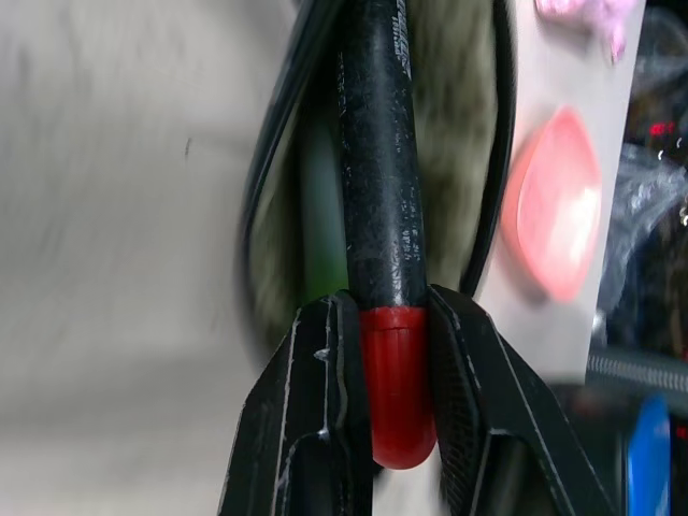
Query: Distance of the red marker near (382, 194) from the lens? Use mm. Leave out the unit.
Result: 99
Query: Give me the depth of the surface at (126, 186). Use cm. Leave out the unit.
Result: 17.2
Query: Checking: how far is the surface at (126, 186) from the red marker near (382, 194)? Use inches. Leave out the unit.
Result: 4.8
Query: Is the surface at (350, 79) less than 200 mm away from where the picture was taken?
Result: Yes.
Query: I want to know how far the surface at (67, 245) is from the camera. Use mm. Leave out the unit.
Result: 158
